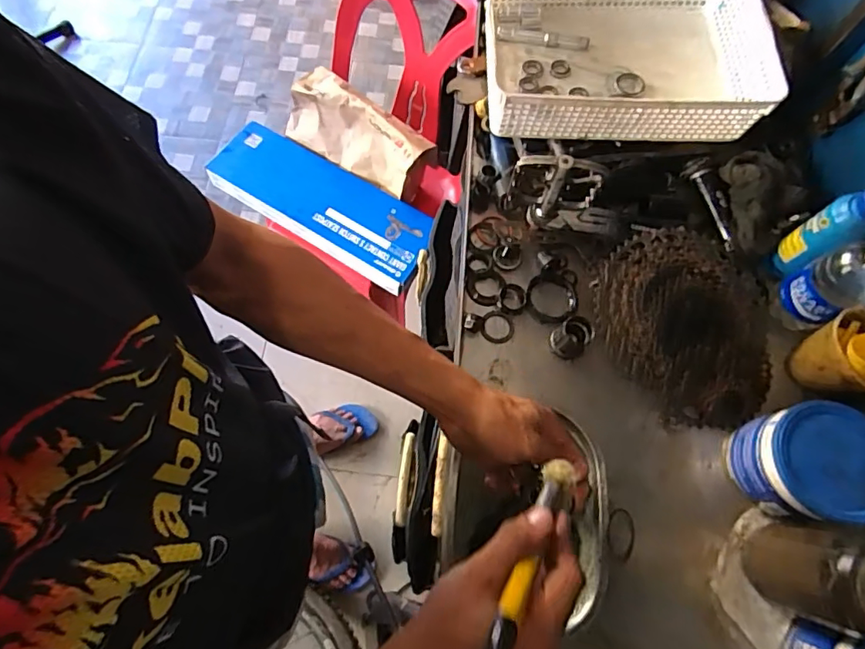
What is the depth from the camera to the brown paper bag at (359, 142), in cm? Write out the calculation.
Edges: (291, 93), (423, 169)
Physical size parallel to the image plane ≈ 32.1 cm
Apparent size = sqrt((423 - 291)^2 + (169 - 93)^2) = 152 px
Focal length ≈ 530 px
Distance = focal length * physical size / apparent size = 530 * 32.1 / 152 = 111.9 cm
